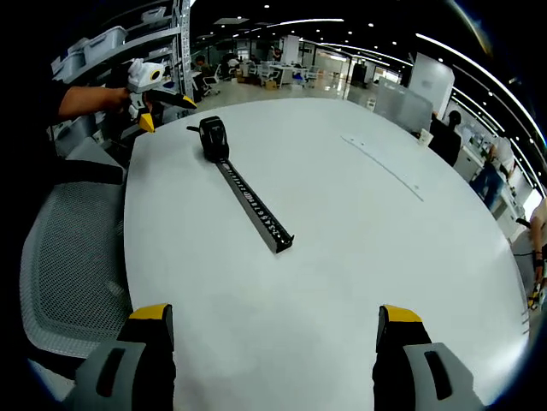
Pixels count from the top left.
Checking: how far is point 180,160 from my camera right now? roughly 14.0 inches
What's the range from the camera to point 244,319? roughly 7.0 inches
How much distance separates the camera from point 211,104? roughly 110.5 inches
